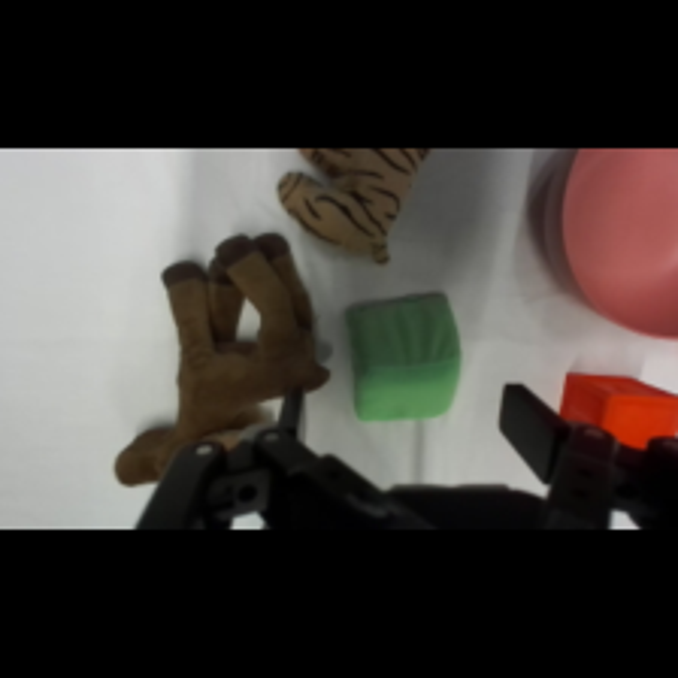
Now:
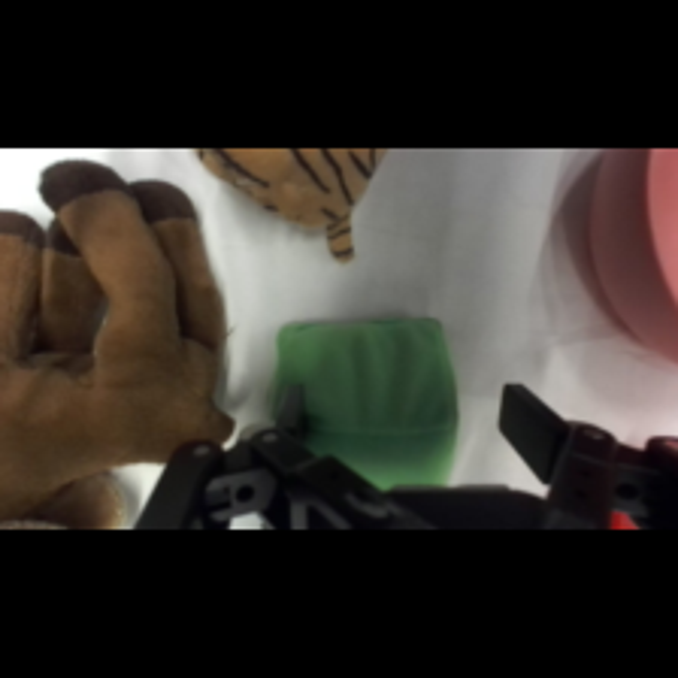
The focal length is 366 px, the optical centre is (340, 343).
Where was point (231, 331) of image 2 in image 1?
[318, 317]
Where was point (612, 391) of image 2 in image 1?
[566, 329]
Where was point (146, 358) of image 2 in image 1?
[286, 343]
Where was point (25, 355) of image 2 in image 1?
[216, 346]
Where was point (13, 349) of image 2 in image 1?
[211, 344]
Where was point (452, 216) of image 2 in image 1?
[452, 224]
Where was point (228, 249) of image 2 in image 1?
[309, 265]
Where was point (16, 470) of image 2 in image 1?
[227, 405]
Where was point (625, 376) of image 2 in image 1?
[575, 318]
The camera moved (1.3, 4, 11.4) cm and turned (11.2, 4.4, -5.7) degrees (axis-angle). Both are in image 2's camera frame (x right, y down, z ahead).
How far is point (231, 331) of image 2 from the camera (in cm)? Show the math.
In image 1: (318, 317)
Lens distortion: small
With the camera's turn undone = (318, 317) rotated by (-11.2, -4.4, 5.7) degrees = (289, 385)
Disparity in x = 289 - 231 = 58 px
Pixels from centre = 289 - 340 = -51 px
Depth = (focal length * move right - pixels from centre * move ahead) / disparity = (366 * 1.3 - (-51) * 11.4) / 58 = (475.8 - (-581.4)) / 58 = 1057.2 / 58 = 18.2 cm
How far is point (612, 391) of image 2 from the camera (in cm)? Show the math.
In image 1: (566, 329)
Lens distortion: small
With the camera's turn undone = (566, 329) rotated by (-11.2, -4.4, 5.7) degrees = (529, 421)
Disparity in x = 529 - 612 = -83 px
Pixels from centre = 529 - 340 = 189 px
Depth = (focal length * move right - pixels from centre * move ahead) / disparity = (366 * 1.3 - 189 * 11.4) / (-83) = (475.8 - 2154.6) / (-83) = -1678.8 / (-83) = 20.2 cm
